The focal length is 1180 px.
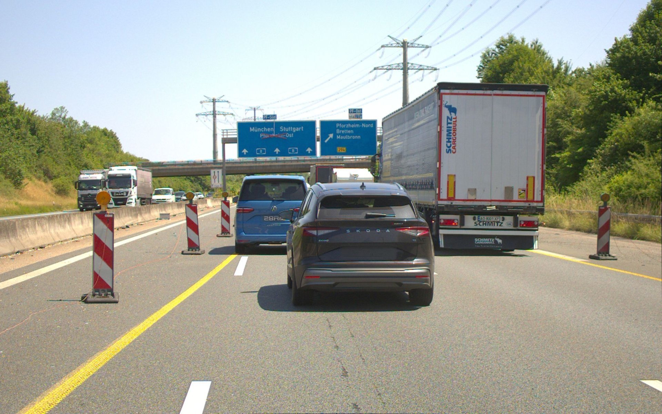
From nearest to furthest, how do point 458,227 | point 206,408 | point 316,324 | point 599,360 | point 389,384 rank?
point 206,408 < point 389,384 < point 599,360 < point 316,324 < point 458,227

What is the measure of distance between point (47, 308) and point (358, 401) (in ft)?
25.0

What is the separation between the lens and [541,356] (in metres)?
11.0

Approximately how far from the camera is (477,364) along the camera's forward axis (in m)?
10.4

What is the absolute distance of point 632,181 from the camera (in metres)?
51.6

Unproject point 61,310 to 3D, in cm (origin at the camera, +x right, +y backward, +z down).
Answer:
(-334, -1477, 133)

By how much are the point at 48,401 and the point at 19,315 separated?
5.90 m

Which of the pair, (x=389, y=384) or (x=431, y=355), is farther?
(x=431, y=355)

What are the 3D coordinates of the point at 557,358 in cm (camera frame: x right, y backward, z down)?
(208, -1078, 141)

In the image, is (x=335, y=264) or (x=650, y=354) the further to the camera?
(x=335, y=264)

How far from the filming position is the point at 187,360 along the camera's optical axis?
34.3 feet

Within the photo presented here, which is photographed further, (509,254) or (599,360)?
(509,254)

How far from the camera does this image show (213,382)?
30.8 ft

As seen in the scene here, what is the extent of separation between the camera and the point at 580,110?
233ft

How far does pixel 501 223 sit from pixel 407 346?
1591 cm

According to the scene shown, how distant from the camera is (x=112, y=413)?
25.8 ft

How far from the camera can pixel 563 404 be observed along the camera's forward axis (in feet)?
28.0

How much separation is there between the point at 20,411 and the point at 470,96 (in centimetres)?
1994

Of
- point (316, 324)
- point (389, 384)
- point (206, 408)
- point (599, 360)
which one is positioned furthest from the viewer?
point (316, 324)

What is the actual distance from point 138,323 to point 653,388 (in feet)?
20.8

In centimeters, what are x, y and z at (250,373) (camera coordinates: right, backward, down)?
(-66, -996, 143)

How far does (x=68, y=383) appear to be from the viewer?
926cm

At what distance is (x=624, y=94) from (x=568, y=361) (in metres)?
51.4
